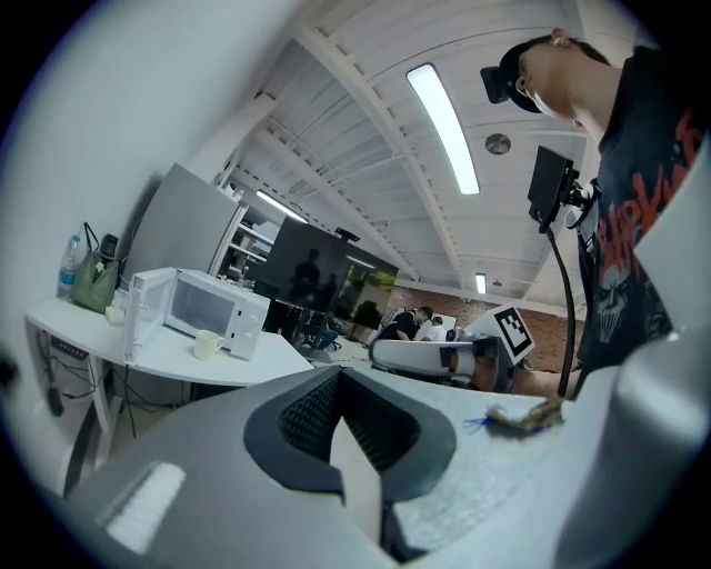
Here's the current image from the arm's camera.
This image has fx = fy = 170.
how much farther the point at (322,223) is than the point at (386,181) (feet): 6.9
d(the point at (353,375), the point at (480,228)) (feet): 9.9
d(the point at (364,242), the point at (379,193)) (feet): 5.7
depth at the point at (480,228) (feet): 7.3
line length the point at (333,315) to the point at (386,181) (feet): 6.4
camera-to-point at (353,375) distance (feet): 0.3
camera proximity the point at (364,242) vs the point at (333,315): point at (333,315)
